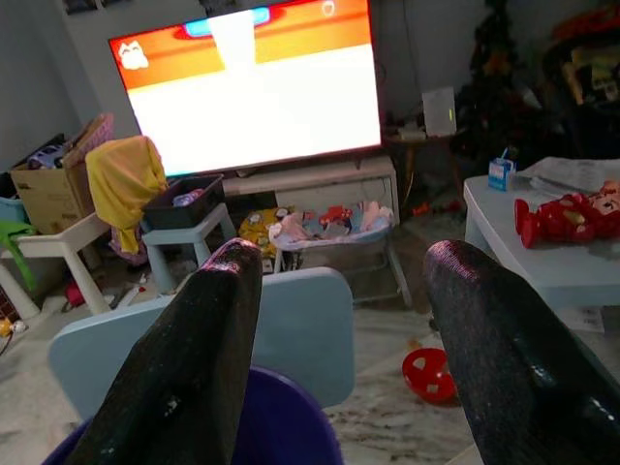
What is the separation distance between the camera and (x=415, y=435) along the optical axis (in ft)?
3.020

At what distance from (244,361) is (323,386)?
45.5 cm

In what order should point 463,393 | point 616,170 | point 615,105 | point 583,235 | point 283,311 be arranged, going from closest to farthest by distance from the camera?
point 463,393 < point 283,311 < point 583,235 < point 616,170 < point 615,105

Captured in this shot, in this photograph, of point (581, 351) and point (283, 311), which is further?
point (283, 311)

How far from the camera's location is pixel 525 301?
68 mm

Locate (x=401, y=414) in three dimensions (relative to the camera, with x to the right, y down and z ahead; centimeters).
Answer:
(23.3, 46.8, 97.4)

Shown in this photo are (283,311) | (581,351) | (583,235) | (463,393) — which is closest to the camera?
(581,351)

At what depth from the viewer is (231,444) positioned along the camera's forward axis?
7.0 cm

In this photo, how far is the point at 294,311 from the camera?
1.531ft

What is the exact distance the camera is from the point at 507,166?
0.935 meters

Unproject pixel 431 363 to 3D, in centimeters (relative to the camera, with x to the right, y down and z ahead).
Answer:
(32.9, 36.6, 104.2)

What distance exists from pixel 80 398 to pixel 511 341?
53.9 centimetres

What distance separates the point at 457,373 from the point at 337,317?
0.398m

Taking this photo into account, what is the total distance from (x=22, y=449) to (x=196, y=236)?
0.787m

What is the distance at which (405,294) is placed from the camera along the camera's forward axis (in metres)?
1.290

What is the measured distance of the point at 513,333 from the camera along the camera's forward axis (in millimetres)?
63

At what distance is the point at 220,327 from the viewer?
2.53 inches

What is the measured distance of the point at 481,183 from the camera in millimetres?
1010

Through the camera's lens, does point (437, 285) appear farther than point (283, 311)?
No

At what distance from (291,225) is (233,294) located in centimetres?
135.7

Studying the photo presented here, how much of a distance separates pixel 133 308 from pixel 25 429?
104.3cm

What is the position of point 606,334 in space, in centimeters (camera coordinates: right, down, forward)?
(80.7, 29.3, 105.5)
